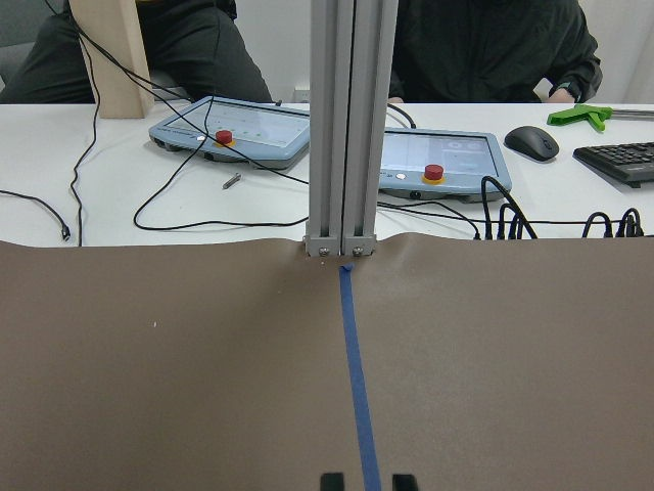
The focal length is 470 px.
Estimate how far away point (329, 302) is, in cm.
41.6
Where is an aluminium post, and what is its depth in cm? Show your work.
Position in the image: (340, 123)
Edges: (310, 127), (385, 129)
Apparent size = sqrt((385 - 310)^2 + (129 - 127)^2) = 75 px
Physical size ≈ 6.1 cm
Distance = focal length * physical size / apparent size = 470 * 6.1 / 75 = 38.2 cm
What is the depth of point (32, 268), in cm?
44.2
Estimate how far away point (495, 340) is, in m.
0.385
